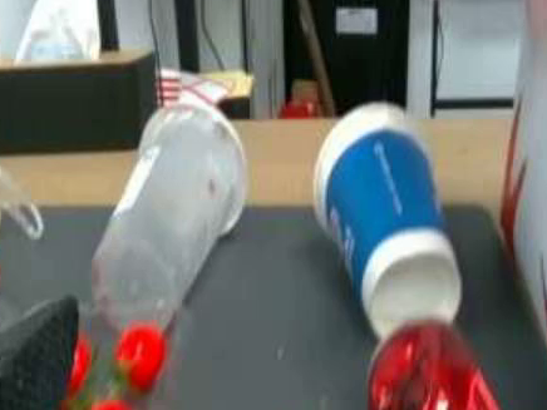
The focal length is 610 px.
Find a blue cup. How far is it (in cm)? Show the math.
Position in the image: (374, 184)
Edge pixels: (329, 234), (438, 205)
Span in pixels = sqrt((438 - 329)^2 + (234 - 205)^2) = 113 px
Real span ≈ 7.9 cm
Depth = focal length * real span / span in pixels = 610 * 7.9 / 113 = 42.6 cm
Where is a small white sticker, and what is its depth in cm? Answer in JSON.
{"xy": [148, 156], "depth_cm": 44.0}
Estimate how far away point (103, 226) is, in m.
0.554
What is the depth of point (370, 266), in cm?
37.1
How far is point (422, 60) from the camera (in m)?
2.768
